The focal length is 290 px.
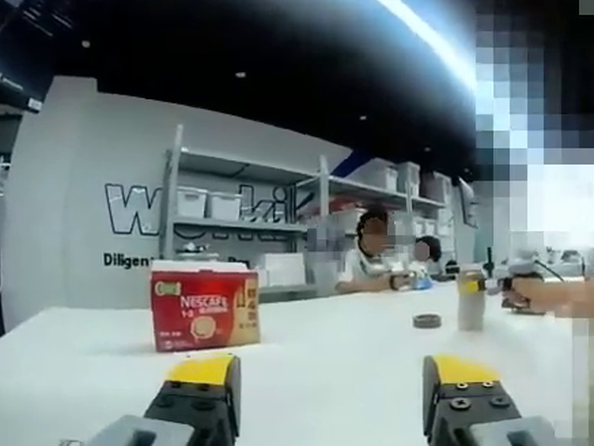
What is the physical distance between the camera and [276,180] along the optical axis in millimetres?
3083

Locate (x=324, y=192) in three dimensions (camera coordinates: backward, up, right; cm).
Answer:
(-281.1, 30.0, 26.3)

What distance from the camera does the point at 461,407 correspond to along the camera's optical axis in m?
0.062

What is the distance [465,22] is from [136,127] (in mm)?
3045

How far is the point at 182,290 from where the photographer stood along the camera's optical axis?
555mm

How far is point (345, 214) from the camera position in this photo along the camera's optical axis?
3.322m

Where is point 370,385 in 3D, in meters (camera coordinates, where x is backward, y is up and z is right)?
(-0.372, -0.245, 0.102)

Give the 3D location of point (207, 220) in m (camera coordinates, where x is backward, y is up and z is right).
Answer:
(-2.234, 0.018, -0.723)

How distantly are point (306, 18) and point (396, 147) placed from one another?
2.583m

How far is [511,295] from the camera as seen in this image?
505 mm

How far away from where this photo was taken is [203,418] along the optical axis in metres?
0.068

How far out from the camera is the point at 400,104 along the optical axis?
2.863 metres

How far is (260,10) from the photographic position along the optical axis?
166.7cm

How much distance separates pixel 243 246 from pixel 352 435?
2788 mm

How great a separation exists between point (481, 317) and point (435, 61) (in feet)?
8.096

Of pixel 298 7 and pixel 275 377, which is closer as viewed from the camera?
pixel 275 377

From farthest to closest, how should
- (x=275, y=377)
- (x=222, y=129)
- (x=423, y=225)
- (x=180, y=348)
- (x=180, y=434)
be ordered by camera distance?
1. (x=423, y=225)
2. (x=222, y=129)
3. (x=180, y=348)
4. (x=275, y=377)
5. (x=180, y=434)

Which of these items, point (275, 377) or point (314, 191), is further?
point (314, 191)

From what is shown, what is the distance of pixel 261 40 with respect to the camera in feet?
6.498

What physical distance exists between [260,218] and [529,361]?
2927 mm

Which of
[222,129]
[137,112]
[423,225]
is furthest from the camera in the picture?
[423,225]

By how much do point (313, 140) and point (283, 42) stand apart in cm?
171.6

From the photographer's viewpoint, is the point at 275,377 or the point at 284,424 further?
the point at 275,377
